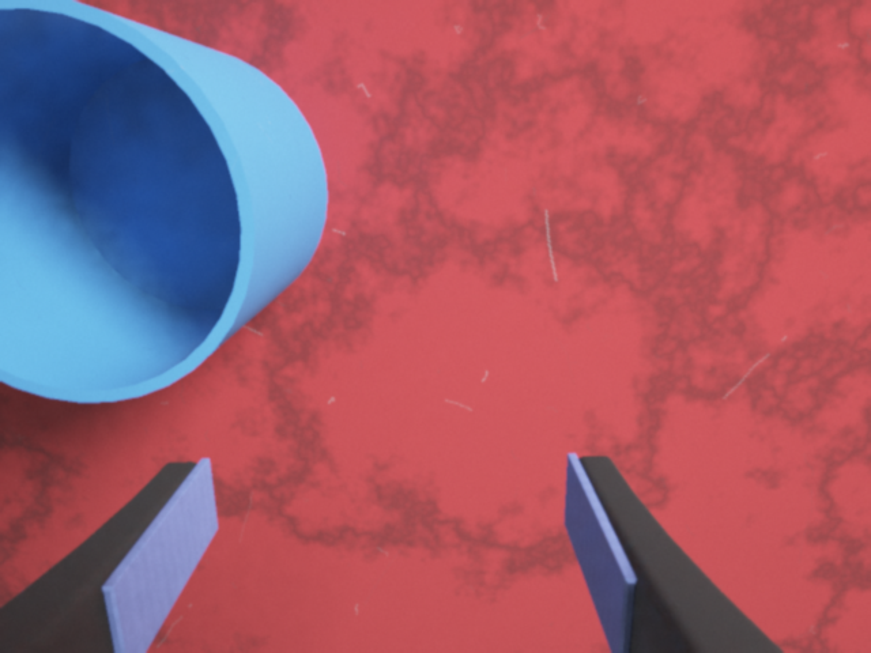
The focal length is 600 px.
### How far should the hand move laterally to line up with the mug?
92 millimetres to the left

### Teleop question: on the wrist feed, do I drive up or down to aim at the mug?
Up

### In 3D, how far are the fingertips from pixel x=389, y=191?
122 millimetres

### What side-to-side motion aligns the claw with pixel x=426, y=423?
6 millimetres to the right

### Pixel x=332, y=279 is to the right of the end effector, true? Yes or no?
No

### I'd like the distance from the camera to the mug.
207 millimetres

